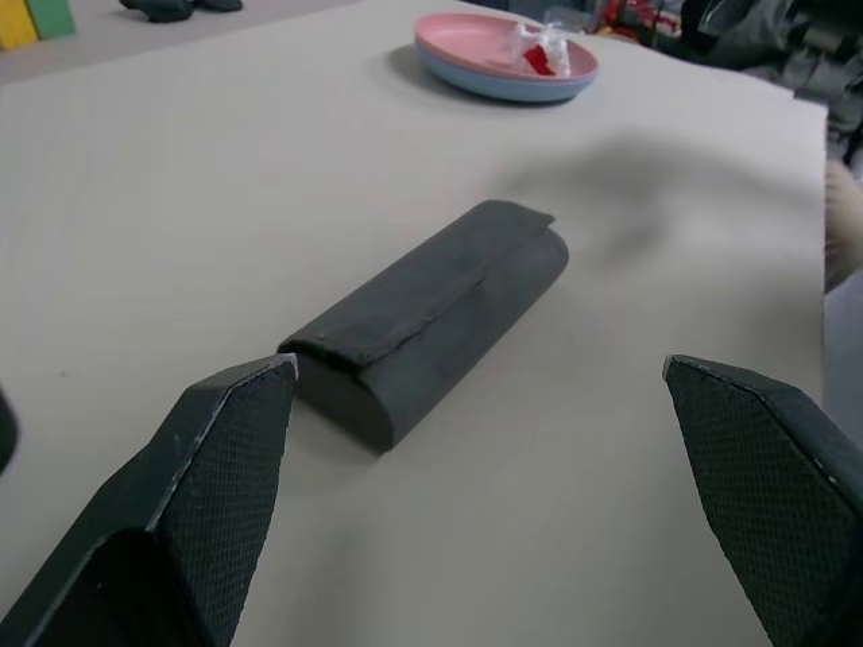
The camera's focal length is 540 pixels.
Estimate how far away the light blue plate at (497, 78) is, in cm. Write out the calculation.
Physical size ≈ 14.4 cm
Endpoints: (428, 66), (578, 92)
Apparent size = √((578 − 428)² + (92 − 66)²) = 152 px
Depth = focal length × physical size ÷ apparent size = 540 × 14.4 ÷ 152 = 51.2 cm
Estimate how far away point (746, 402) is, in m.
0.076
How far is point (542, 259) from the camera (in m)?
0.270
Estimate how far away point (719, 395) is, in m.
0.083
